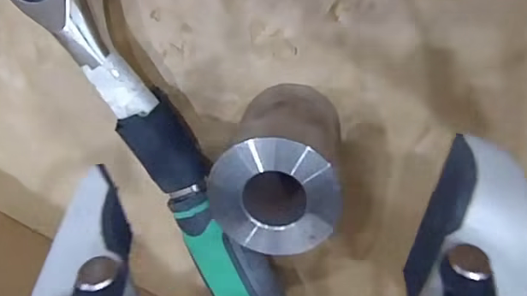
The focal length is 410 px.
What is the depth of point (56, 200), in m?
0.18
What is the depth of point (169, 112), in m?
0.15
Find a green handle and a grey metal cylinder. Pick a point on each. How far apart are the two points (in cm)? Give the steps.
Green handle: pixel (239, 276), depth ≈ 17.0 cm
Grey metal cylinder: pixel (273, 188), depth ≈ 12.6 cm
Difference across the image ≈ 4.5 cm
Depth difference = 17.0 - 12.6 = 4.4 cm
Distance = sqrt(difference across the image^2 + depth difference^2) = sqrt(4.5^2 + 4.4^2) = 6.3 cm
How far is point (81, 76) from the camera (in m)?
0.16
